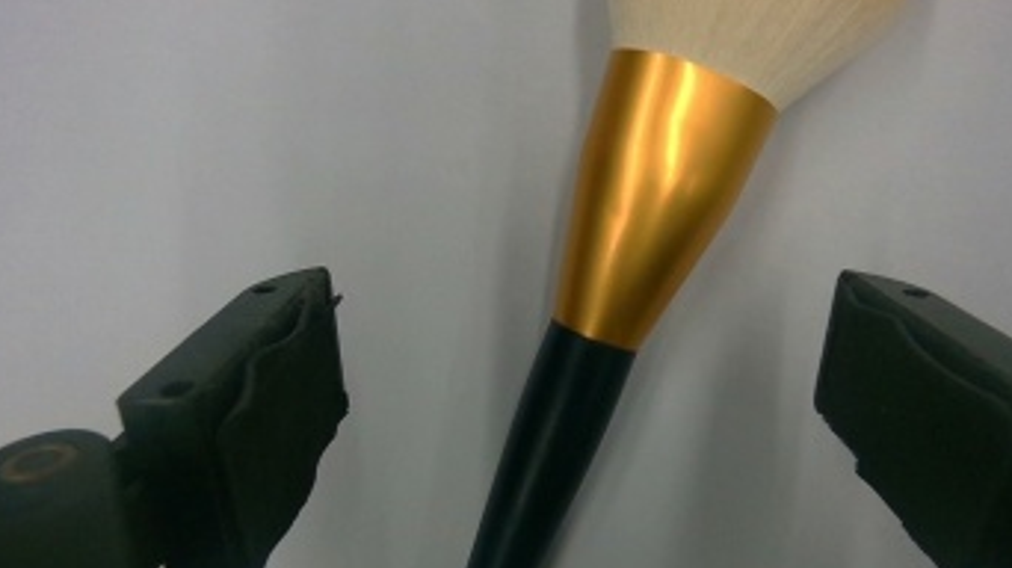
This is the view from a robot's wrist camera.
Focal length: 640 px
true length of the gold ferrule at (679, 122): 0.05 m
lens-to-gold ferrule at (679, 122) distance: 0.10 m
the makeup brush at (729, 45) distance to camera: 0.10 m
